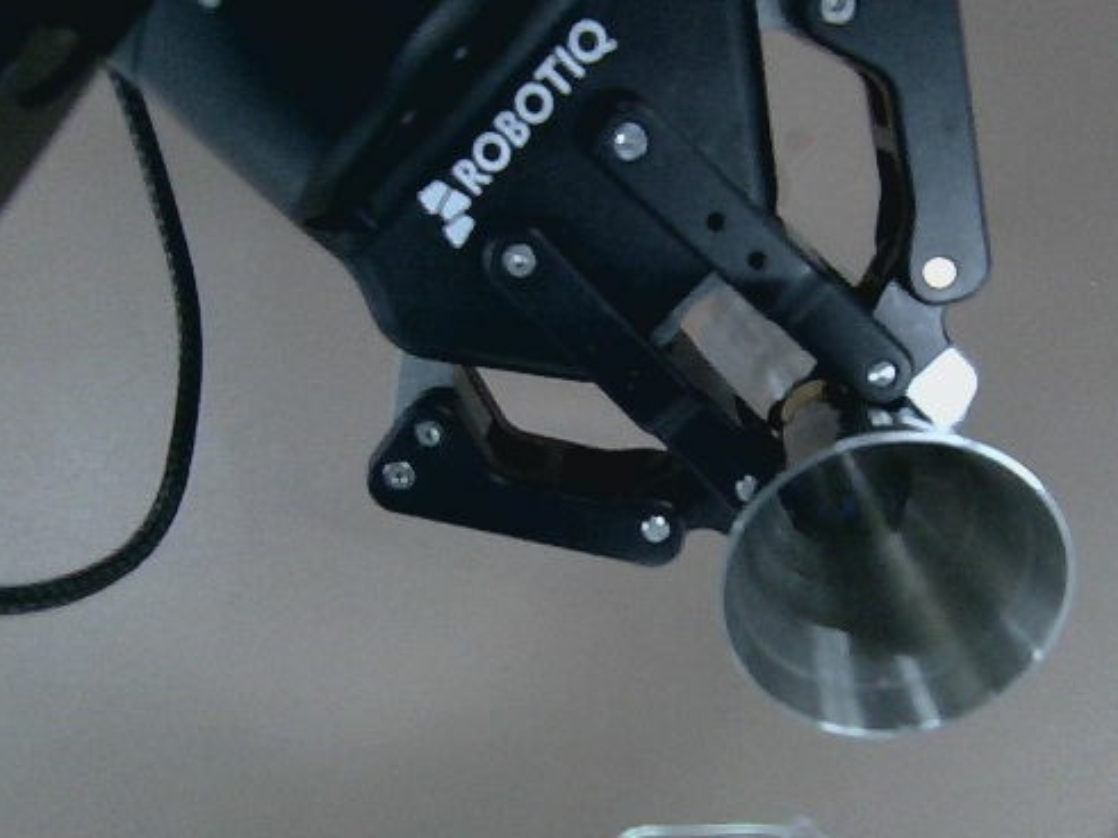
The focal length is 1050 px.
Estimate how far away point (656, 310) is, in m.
0.18
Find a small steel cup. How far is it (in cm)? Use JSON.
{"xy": [898, 581], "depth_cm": 17.8}
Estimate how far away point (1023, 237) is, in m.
0.40
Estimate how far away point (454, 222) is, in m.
0.18
